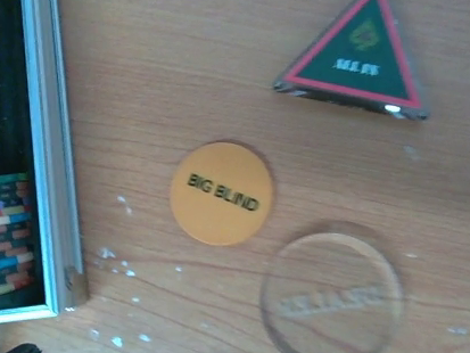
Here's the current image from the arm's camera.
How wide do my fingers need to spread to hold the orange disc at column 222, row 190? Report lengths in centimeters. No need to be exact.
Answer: ~5 cm
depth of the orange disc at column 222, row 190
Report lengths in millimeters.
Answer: ~211 mm
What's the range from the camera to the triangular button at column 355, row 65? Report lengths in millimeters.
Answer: ~197 mm
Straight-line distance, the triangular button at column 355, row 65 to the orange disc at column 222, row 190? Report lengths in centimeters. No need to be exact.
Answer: ~8 cm
